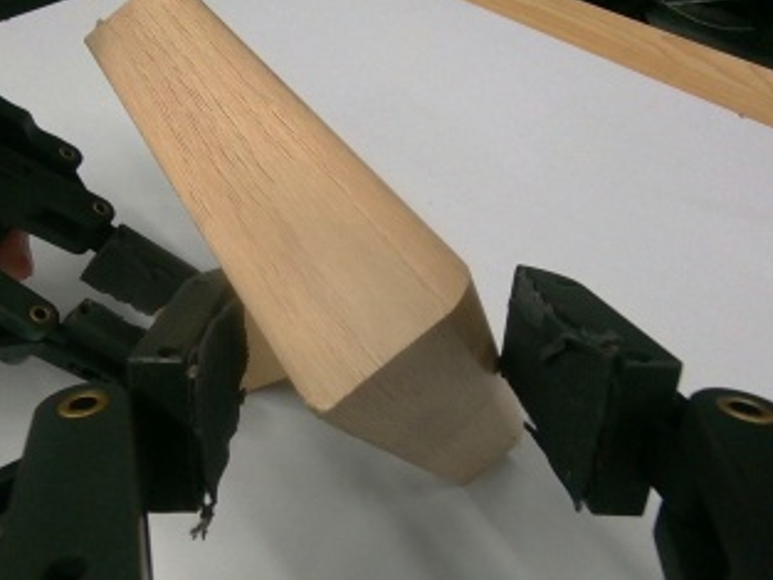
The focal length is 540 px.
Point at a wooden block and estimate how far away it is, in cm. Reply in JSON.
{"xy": [354, 285], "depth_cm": 7.8}
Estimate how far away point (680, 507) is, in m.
0.07
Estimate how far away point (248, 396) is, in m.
0.19
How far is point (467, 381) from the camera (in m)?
0.09
